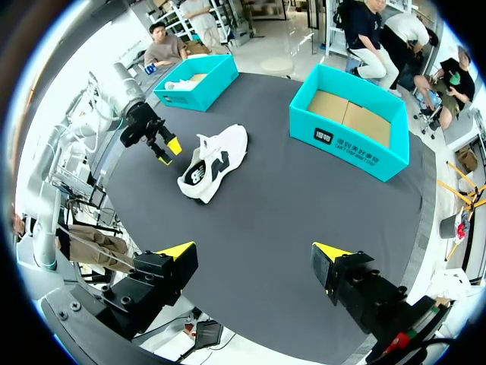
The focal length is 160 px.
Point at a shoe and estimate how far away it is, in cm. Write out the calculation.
Position in the image: (220, 153)
Edge pixels: (193, 152), (233, 169)
Apparent size = sqrt((233 - 193)^2 + (169 - 152)^2) = 43 px
Physical size: about 13.5 cm
Depth = focal length * physical size / apparent size = 160 * 13.5 / 43 = 50.2 cm
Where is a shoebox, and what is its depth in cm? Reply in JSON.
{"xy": [215, 72], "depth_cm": 55.7}
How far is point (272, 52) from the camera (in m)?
2.00
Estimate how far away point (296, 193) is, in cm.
45.3
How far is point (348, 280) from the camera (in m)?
0.06
